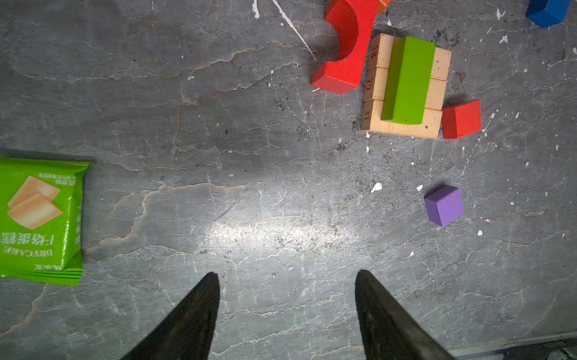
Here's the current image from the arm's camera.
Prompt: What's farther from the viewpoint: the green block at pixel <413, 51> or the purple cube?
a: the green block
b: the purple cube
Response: b

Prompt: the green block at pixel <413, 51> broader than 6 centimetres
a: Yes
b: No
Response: b

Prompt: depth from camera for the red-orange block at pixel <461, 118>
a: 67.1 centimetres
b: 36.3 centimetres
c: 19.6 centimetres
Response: c

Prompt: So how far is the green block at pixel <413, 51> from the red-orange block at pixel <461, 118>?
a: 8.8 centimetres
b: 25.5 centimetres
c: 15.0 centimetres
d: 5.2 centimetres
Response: a

